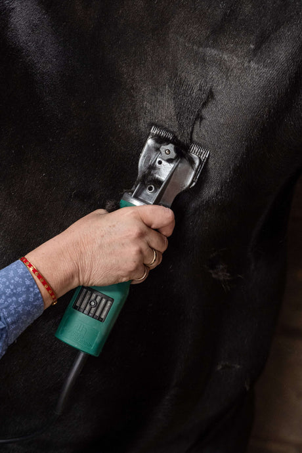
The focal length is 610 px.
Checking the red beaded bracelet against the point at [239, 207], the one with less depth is the red beaded bracelet.
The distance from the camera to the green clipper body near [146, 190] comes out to 0.76 m.
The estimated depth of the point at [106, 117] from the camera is 0.80 m.
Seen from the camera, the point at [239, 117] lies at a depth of 0.77 m.
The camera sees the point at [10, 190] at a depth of 0.79 m.
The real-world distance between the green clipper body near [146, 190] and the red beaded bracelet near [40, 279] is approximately 0.17 m.
